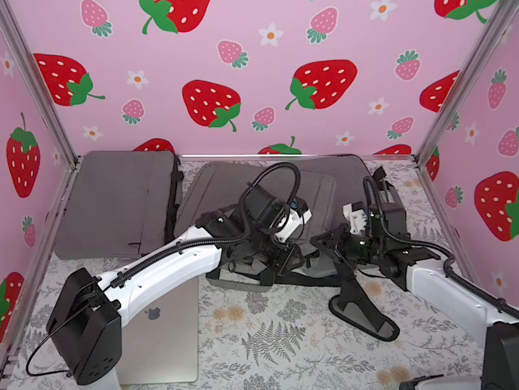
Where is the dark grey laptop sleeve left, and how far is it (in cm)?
(114, 192), 112.4 cm
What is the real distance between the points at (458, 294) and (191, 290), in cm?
60.2
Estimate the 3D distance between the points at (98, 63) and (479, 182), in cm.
108.3
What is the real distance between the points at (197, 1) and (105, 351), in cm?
79.0
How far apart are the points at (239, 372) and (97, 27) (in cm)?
90.5
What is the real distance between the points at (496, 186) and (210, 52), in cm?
80.9
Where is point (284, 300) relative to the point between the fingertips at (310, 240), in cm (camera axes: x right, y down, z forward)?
-5.5, 15.7, 5.0
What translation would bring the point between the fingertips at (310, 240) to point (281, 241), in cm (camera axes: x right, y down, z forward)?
-9.4, -1.9, -17.0
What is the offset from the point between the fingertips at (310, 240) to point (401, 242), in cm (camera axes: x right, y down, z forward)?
13.2, -1.8, -17.8
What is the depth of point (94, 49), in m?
0.963
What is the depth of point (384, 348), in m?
0.856
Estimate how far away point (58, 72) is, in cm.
102.4
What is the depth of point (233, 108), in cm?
113.5
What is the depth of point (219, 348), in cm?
85.7
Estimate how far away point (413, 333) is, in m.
0.872
